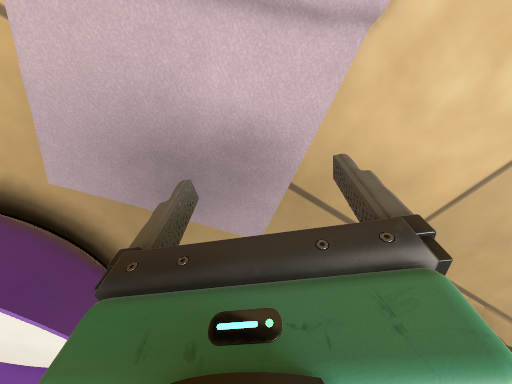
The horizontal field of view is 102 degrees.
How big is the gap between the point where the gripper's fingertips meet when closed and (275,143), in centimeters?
7.1

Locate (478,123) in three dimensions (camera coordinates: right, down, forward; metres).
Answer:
(0.221, -0.068, 0.204)

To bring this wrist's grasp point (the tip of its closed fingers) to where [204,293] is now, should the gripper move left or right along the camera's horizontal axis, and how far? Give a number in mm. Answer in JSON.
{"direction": "left", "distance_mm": 20}

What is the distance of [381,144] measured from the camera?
218 mm

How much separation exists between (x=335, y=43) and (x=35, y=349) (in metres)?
0.64

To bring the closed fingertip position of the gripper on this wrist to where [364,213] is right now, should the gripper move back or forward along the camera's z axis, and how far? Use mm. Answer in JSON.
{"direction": "back", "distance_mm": 57}

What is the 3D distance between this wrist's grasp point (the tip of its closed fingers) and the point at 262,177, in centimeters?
7.8

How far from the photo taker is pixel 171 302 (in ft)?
0.20

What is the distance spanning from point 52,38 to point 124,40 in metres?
0.06

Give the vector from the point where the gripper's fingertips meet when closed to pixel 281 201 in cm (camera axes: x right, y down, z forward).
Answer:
(2.8, 2.3, 9.8)

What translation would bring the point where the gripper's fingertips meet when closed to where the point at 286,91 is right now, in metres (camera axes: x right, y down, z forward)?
(0.024, -0.083, 0.027)

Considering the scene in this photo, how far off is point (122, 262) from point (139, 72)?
0.18m

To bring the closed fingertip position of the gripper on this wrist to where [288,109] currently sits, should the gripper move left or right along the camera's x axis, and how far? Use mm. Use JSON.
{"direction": "right", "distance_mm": 28}

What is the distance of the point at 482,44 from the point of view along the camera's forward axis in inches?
6.69

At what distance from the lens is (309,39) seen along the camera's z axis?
17.0 centimetres

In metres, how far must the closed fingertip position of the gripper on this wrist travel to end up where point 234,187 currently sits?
0.09

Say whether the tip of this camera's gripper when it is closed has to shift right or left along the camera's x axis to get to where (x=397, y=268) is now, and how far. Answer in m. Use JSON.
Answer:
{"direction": "right", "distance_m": 0.037}

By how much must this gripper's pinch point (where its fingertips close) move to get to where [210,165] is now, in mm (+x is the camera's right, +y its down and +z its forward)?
(-56, -19, 71)

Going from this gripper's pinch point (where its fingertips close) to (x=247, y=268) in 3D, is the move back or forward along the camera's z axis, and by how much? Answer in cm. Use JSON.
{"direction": "back", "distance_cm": 9.7}

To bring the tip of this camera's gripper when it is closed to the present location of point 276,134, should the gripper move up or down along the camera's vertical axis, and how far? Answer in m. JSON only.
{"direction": "up", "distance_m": 0.049}
